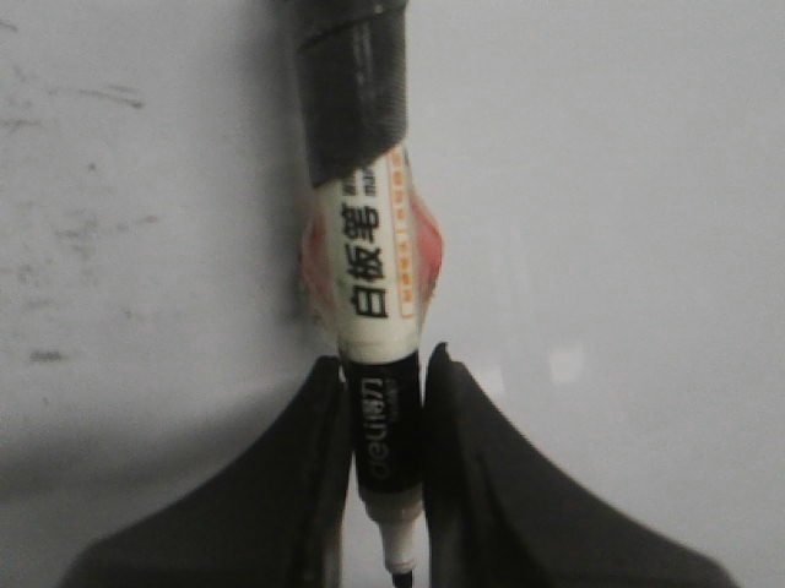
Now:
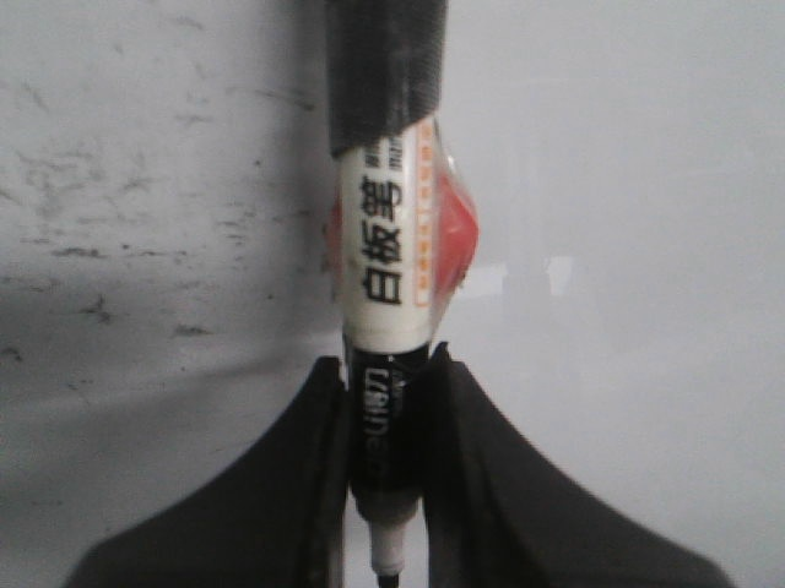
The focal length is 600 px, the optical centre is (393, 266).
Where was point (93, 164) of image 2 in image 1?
out of view
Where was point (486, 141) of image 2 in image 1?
hidden
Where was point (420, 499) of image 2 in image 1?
on the gripper
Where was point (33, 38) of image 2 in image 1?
out of view
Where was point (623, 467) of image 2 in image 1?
hidden
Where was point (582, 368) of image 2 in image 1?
[497, 394]
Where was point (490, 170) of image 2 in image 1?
hidden
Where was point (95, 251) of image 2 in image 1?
out of view
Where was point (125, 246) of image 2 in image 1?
out of view
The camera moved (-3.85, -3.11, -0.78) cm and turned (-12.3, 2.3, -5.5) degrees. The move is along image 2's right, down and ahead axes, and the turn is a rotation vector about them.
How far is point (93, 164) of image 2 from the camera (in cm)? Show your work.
Same point in image 1: out of view, so can't triangulate
Depth by eye ~ 12.1 cm
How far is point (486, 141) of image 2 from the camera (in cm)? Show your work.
Same point in image 1: hidden, so can't triangulate
Depth by eye ~ 14.3 cm
